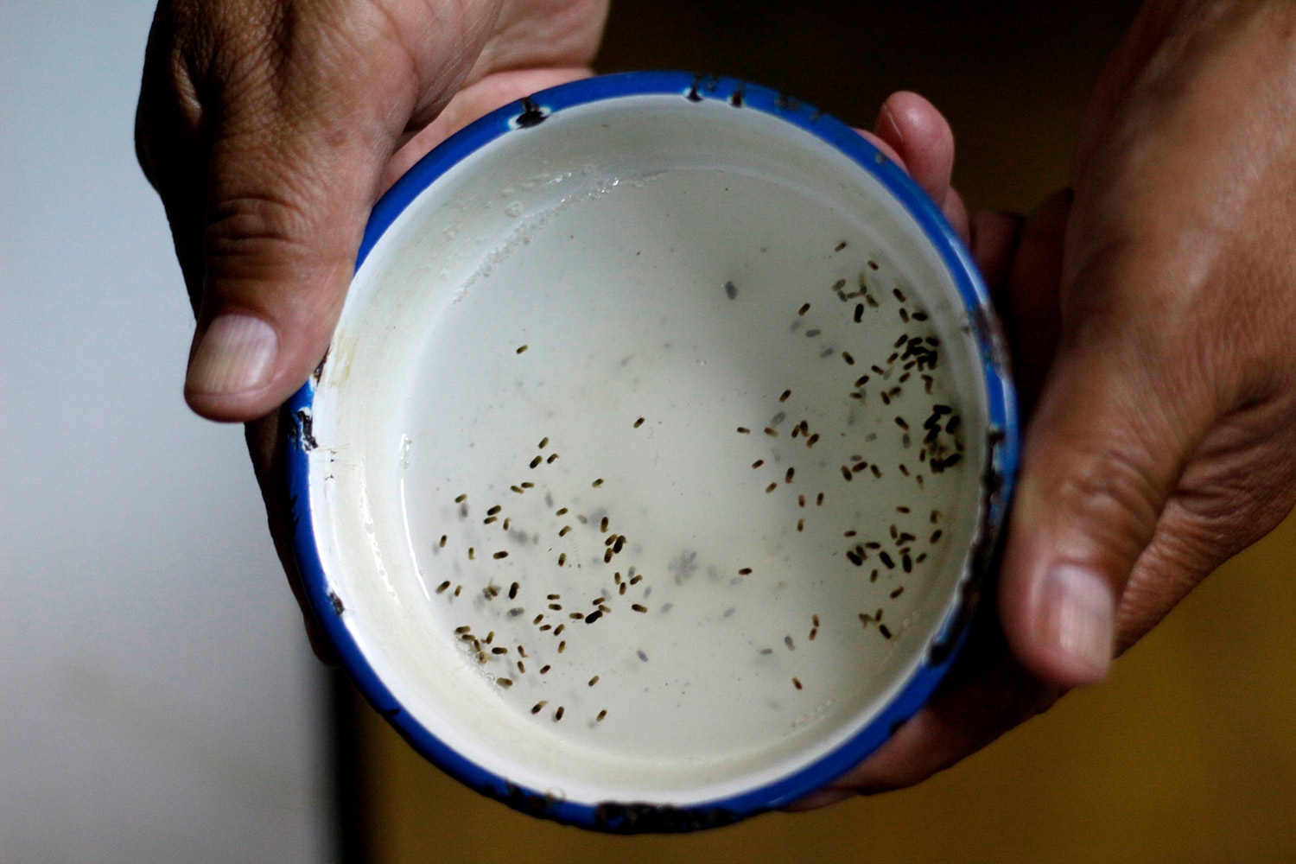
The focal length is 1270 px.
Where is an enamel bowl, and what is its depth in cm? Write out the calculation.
Pixel: (652, 451)
Edge pixels: (559, 819), (746, 88)
Span in the image = sqrt((746 - 559)^2 + (819 - 88)^2) = 755 px
Physical span ≈ 12.3 cm
Distance from the camera = focal length * physical span / span in the image = 1270 * 12.3 / 755 = 20.7 cm
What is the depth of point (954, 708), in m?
0.200
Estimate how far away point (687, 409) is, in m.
0.214
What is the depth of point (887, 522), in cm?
20.3
